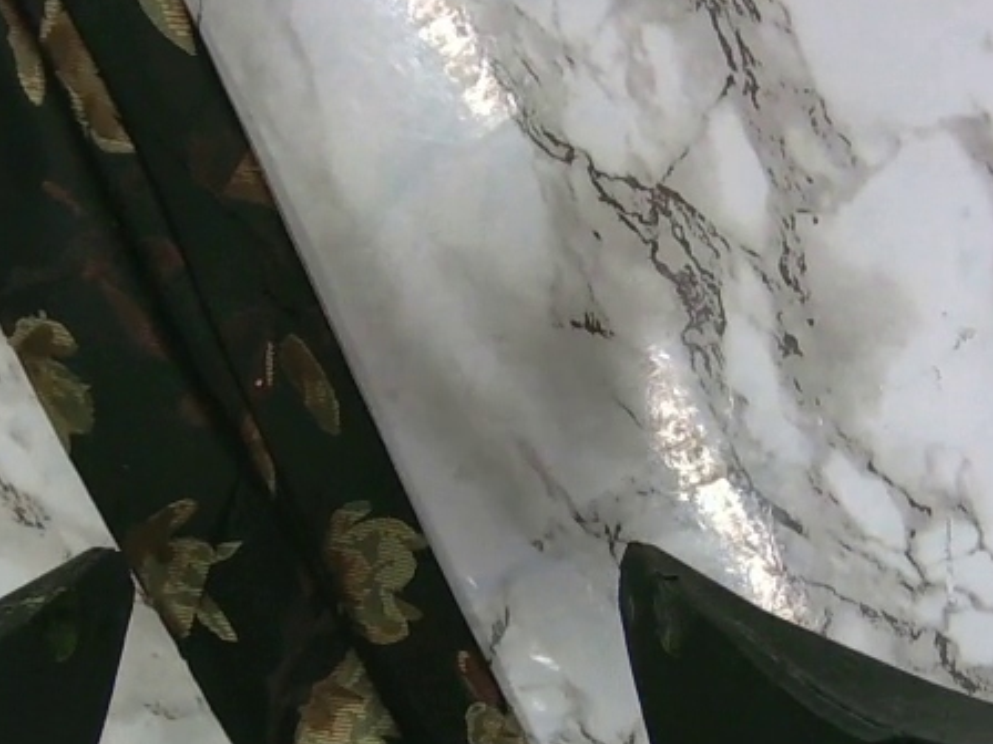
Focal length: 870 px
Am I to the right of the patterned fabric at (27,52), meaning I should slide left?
Yes.

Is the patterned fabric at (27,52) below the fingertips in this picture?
No.

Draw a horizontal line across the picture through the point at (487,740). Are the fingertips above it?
Yes.

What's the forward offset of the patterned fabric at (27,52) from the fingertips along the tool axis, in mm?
~63mm.

